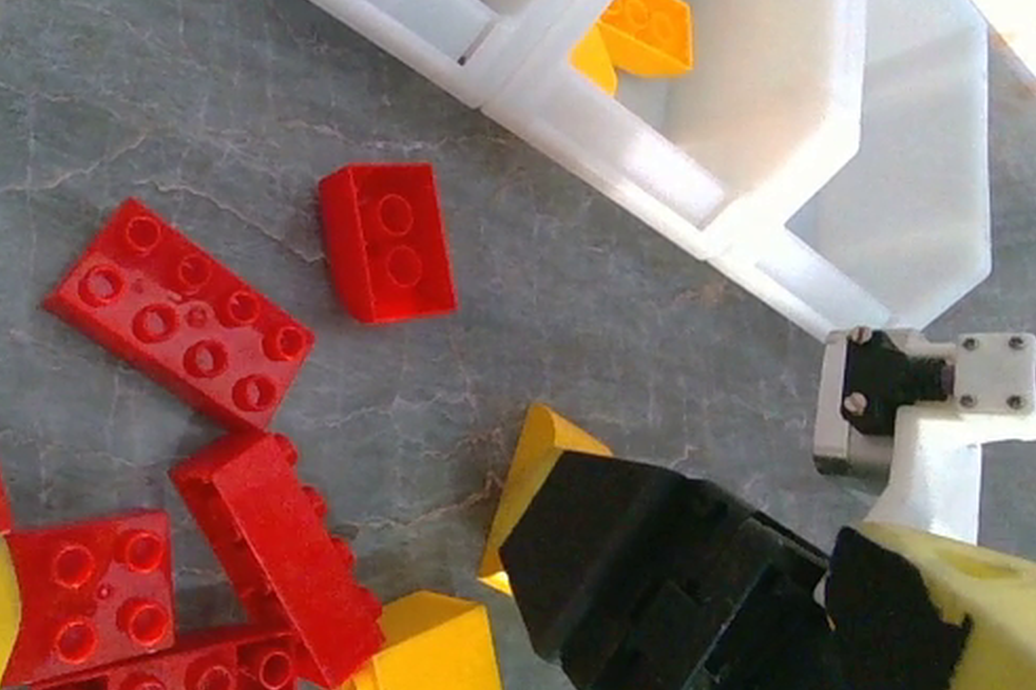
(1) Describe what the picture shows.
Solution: Red and yellow toy bricks lie on a grey, marble-patterned surface beside a translucent white compartmented container, with a black and pale yellow mechanical gripper at the lower right.
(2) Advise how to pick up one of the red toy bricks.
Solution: Grip it firmly by opposite sides.
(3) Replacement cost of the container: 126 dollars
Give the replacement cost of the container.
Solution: 126 dollars
(4) I'm wondering whether the single red brick at <385, 239> is less wide than 20 mm.
Solution: no
(5) I'd like the distance from the camera to the yellow cube at <420, 682>.
Solution: 217 mm
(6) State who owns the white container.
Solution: The photo can't tell who owns it.
